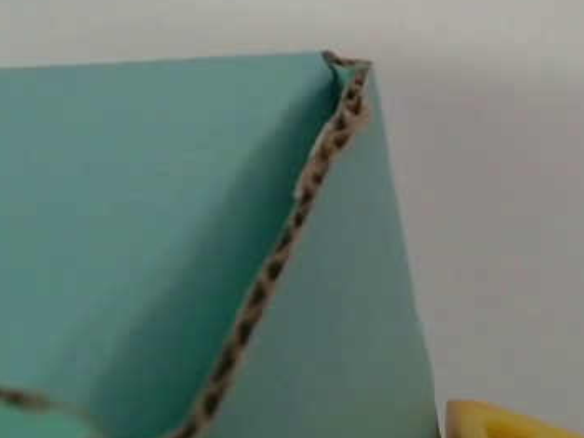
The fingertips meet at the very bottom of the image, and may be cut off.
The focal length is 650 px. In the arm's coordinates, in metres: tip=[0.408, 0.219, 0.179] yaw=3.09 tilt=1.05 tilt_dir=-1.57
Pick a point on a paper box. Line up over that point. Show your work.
Paper box: at (140, 259)
Spot straight below the gripper: (392, 434)
Error right in the picture: about -0.019 m
Error up in the picture: about 0.006 m
Picture right, in the arm's axes = (cos(yaw), sin(yaw)) = (cos(3.09), sin(3.09)) = (-0.999, 0.052)
Picture up, in the arm's axes = (-sin(yaw), cos(yaw)) = (-0.052, -0.999)
Move = error right * picture right + error up * picture up = -0.019 * (-0.999, 0.052) + 0.006 * (-0.052, -0.999) = (0.019, -0.007) m
Target = tip + move = (0.408, 0.219) + (0.019, -0.007) = (0.427, 0.212) m
Length of the move = sqrt(0.019^2 + (-0.007)^2) = 0.02025 m
Lined up before moving (within 0.02 m)? 0.02025 >= 0.02, so no
